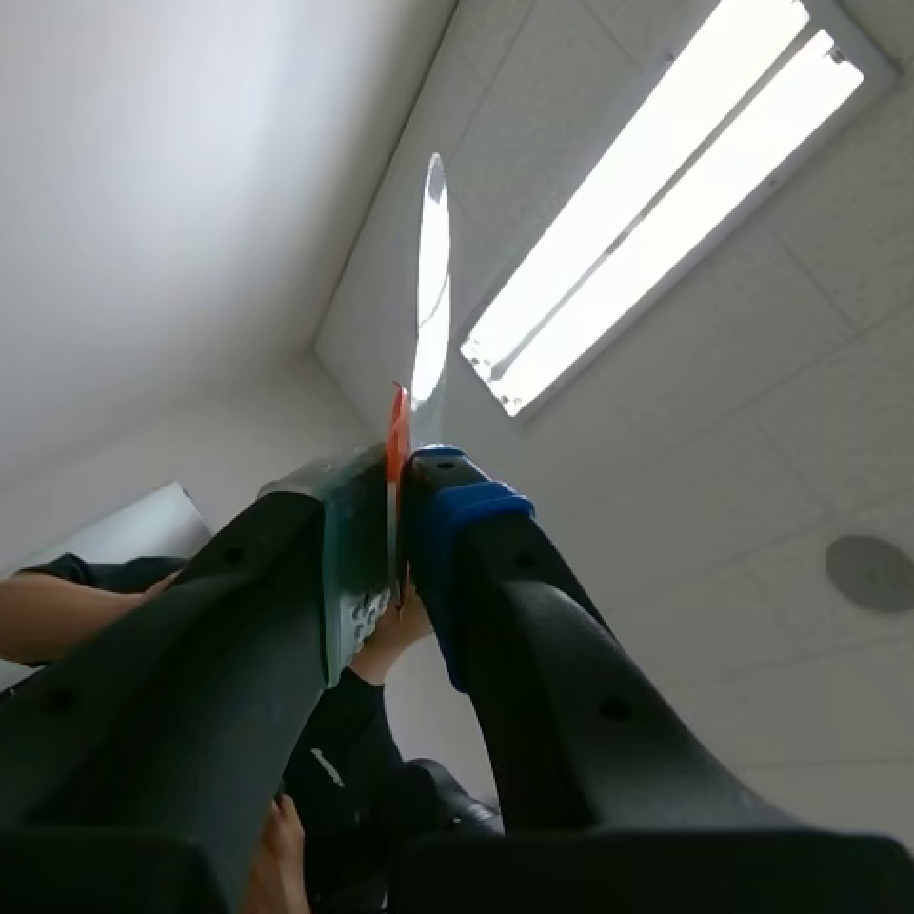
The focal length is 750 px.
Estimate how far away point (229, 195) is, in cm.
155.7
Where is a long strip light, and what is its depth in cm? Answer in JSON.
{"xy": [673, 191], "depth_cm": 124.2}
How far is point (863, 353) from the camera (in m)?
1.188
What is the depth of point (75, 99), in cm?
113.1
